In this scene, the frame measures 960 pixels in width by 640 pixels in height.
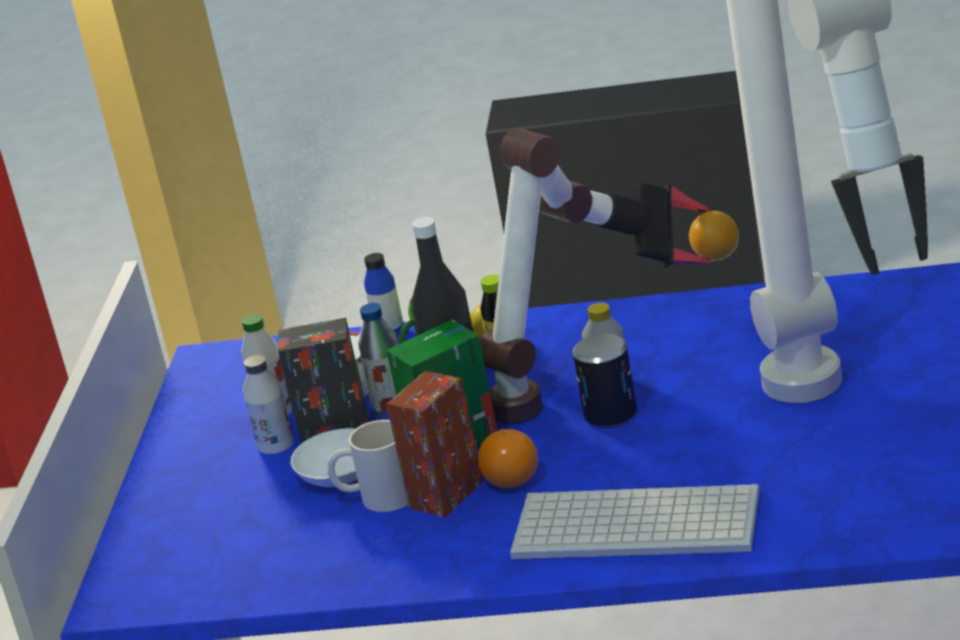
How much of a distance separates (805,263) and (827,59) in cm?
47.3

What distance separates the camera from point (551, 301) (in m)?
4.825

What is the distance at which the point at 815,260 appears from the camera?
494.3 cm

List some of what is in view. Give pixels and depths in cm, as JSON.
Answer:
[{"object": "bottle", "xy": [376, 358], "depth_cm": 312.1}]

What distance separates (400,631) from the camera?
400.3cm

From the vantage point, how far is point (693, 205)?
10.856 feet

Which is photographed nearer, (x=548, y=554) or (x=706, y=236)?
(x=548, y=554)

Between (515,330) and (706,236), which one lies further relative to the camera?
(706,236)

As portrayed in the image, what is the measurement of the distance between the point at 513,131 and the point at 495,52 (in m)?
3.339

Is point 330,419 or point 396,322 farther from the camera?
point 396,322

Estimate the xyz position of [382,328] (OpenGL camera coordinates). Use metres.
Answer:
(-0.135, -0.012, -3.116)

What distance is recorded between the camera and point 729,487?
284.9cm

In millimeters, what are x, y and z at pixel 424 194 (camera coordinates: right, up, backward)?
(-138, 311, -5585)

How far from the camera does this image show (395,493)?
295.6 centimetres

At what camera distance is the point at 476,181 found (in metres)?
5.599

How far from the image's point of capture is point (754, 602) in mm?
3901

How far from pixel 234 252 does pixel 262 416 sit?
1661 millimetres

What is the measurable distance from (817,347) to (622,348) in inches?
10.30
